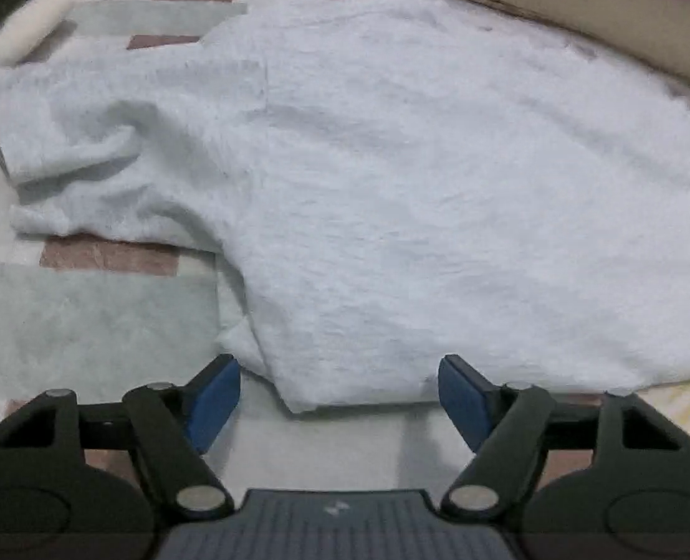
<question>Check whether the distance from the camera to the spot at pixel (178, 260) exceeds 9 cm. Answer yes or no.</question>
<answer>yes</answer>
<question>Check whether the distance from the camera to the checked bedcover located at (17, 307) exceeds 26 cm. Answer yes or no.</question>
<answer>no</answer>
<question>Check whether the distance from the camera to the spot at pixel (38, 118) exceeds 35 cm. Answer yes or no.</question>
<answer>no</answer>
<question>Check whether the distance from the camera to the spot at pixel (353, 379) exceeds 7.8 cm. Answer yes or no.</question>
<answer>yes</answer>
